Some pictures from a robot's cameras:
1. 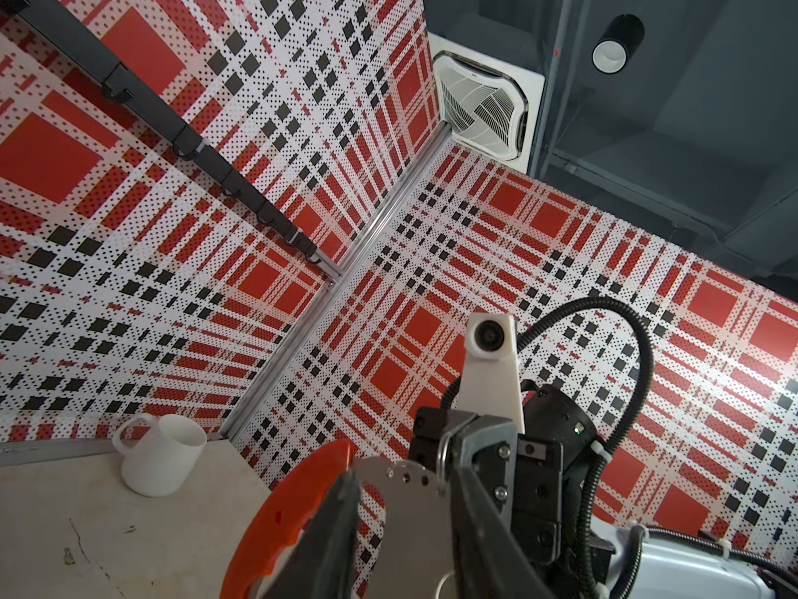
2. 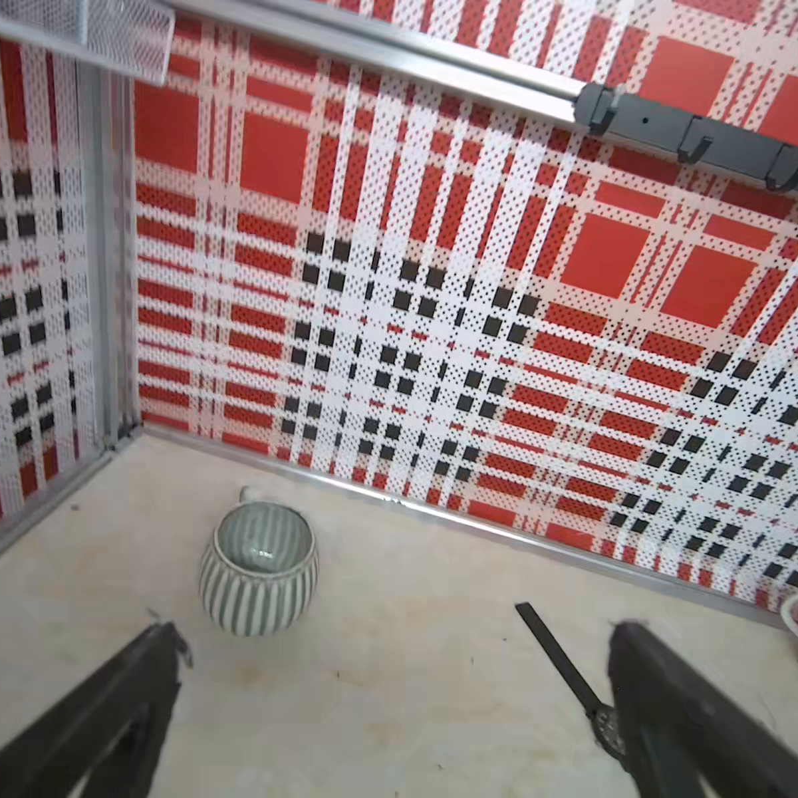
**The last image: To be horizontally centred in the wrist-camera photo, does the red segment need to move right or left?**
left

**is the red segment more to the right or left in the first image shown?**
left

